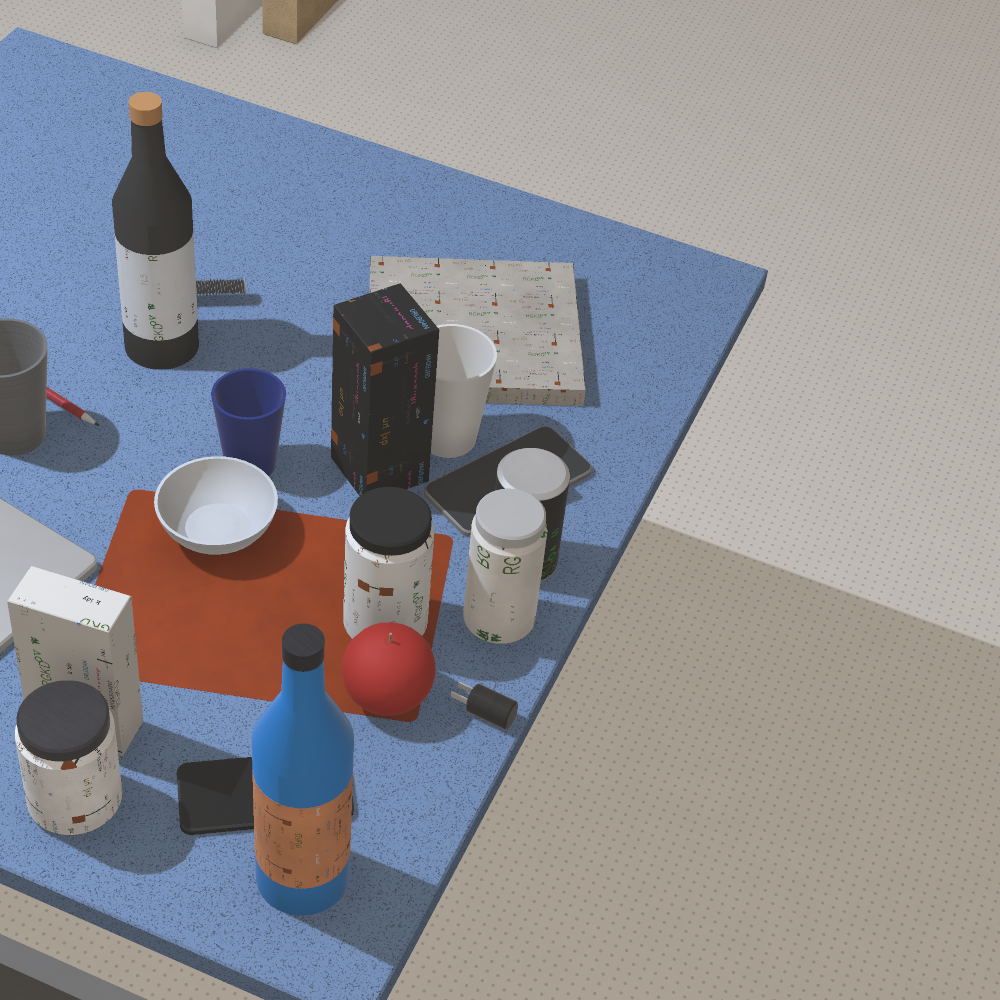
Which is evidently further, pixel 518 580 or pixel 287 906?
pixel 518 580

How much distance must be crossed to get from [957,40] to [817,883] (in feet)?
7.32

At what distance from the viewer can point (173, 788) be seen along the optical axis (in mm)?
1615

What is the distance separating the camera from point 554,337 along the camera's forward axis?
6.593 feet

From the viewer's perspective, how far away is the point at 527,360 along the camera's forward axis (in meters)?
1.98

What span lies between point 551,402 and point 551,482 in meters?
0.26

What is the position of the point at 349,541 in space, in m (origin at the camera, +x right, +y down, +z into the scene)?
(-0.129, 0.036, 1.653)

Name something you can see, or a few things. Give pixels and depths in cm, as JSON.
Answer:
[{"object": "cup", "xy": [249, 415], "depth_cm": 187.1}, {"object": "jar", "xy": [505, 566], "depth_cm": 166.6}]

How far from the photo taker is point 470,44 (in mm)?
4040

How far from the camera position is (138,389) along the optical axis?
6.375ft

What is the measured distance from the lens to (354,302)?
5.765 feet

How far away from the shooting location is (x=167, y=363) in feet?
6.43

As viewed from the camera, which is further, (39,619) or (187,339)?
(187,339)

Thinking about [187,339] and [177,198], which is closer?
[177,198]

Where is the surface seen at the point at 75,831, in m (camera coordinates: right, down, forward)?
(-0.346, 0.270, 1.566)

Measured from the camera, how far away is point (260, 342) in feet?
6.58

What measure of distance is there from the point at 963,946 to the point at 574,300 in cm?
114.0

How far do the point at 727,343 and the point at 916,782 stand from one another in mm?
1010
